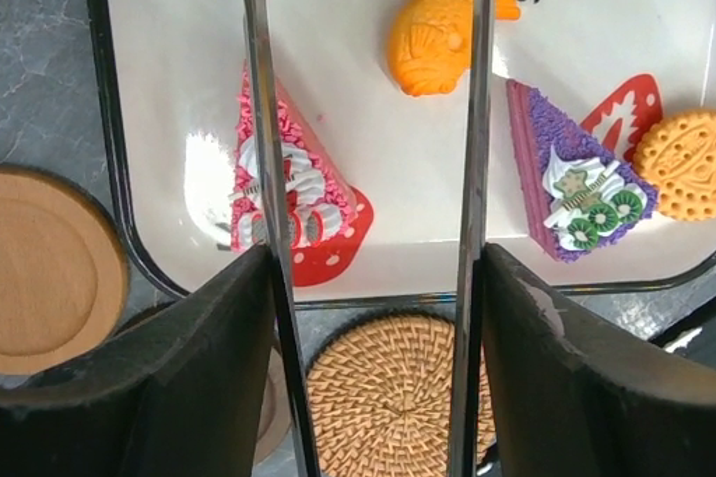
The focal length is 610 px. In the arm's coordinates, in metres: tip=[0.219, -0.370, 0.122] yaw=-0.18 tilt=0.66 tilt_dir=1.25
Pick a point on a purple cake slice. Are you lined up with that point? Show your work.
Purple cake slice: pixel (589, 199)
Spot straight below the gripper: (350, 174)
Error right in the picture ≈ 0.087 m
Error up in the picture ≈ -0.005 m
Picture right, in the arm's axes = (cos(yaw), sin(yaw)) = (cos(-0.18), sin(-0.18)) = (0.984, -0.179)
Picture up, in the arm's axes = (-sin(yaw), cos(yaw)) = (0.179, 0.984)
Move = error right * picture right + error up * picture up = 0.087 * (0.984, -0.179) + (-0.005) * (0.179, 0.984) = (0.085, -0.020) m
Target = tip + move = (0.219, -0.370) + (0.085, -0.020) = (0.304, -0.390) m
Distance to move = sqrt(0.085^2 + (-0.020)^2) = 0.087 m
Lined up (within 0.02 m)? 0.087 >= 0.02, so no
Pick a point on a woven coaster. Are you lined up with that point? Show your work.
Woven coaster: pixel (379, 376)
Spot straight below the gripper: (350, 174)
Error right in the picture ≈ 0.012 m
Error up in the picture ≈ -0.096 m
Picture right, in the arm's axes = (cos(yaw), sin(yaw)) = (cos(-0.18), sin(-0.18)) = (0.984, -0.179)
Picture up, in the arm's axes = (-sin(yaw), cos(yaw)) = (0.179, 0.984)
Move = error right * picture right + error up * picture up = 0.012 * (0.984, -0.179) + (-0.096) * (0.179, 0.984) = (-0.005, -0.097) m
Target = tip + move = (0.219, -0.370) + (-0.005, -0.097) = (0.214, -0.467) m
Distance to move = sqrt((-0.005)^2 + (-0.097)^2) = 0.097 m
Lined up (within 0.02 m)? 0.097 >= 0.02, so no
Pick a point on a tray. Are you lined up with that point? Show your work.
Tray: pixel (646, 34)
Spot straight below the gripper: (350, 174)
Error right in the picture ≈ 0.123 m
Error up in the picture ≈ 0.055 m
Picture right, in the arm's axes = (cos(yaw), sin(yaw)) = (cos(-0.18), sin(-0.18)) = (0.984, -0.179)
Picture up, in the arm's axes = (-sin(yaw), cos(yaw)) = (0.179, 0.984)
Move = error right * picture right + error up * picture up = 0.123 * (0.984, -0.179) + 0.055 * (0.179, 0.984) = (0.131, 0.032) m
Target = tip + move = (0.219, -0.370) + (0.131, 0.032) = (0.350, -0.338) m
Distance to move = sqrt(0.131^2 + 0.032^2) = 0.135 m
Lined up (within 0.02 m)? 0.135 >= 0.02, so no
